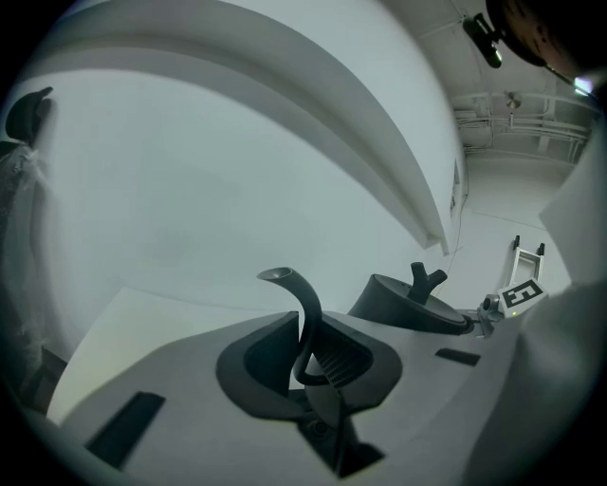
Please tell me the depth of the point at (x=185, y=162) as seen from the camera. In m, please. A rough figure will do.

about 0.26 meters

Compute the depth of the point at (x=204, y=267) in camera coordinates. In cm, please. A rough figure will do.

about 34 centimeters

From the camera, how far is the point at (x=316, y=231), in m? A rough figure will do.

about 0.48 meters

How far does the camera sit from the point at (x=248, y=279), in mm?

about 412 millimeters

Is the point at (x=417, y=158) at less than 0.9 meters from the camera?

yes

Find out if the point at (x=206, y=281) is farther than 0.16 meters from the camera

yes

